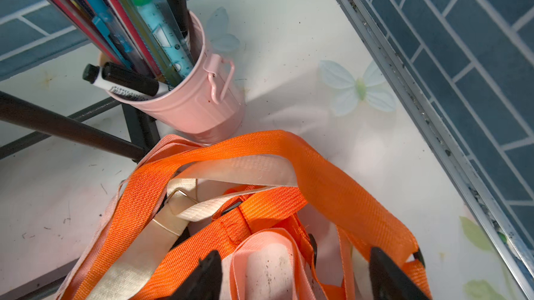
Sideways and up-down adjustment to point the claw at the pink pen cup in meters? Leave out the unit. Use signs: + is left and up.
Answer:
0.087, 0.028
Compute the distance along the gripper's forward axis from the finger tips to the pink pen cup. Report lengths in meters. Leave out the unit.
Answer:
0.127
